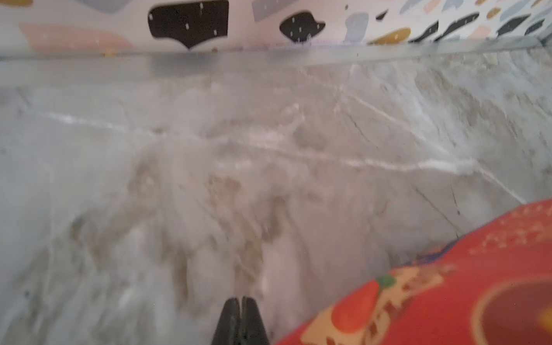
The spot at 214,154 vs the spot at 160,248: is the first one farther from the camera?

yes

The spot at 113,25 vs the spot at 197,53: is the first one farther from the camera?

no

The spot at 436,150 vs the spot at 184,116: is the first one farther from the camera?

yes

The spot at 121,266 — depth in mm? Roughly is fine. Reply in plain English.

As far as I can tell, the spot at 121,266 is 105mm from the camera.

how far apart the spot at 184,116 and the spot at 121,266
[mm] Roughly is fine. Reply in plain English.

The distance from the spot at 184,116 to the spot at 121,266 is 79mm.

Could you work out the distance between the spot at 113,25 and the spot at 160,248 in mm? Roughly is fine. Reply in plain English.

The Euclidean distance from the spot at 113,25 to the spot at 160,248 measures 129mm.

